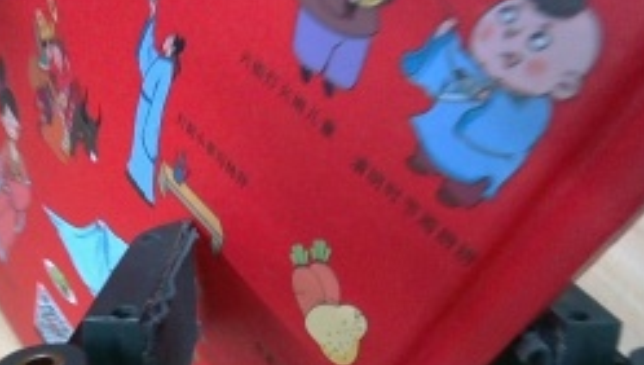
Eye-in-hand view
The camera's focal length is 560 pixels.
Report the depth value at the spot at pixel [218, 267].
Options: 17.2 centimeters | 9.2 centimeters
9.2 centimeters

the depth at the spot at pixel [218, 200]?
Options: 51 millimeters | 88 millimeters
88 millimeters

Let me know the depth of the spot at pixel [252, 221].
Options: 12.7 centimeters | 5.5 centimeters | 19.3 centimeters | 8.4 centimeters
8.4 centimeters

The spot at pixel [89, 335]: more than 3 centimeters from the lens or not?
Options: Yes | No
Yes

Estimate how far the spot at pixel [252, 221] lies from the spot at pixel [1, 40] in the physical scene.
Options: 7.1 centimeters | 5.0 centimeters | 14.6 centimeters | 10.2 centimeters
10.2 centimeters

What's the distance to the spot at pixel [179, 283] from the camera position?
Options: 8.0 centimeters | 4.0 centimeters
8.0 centimeters

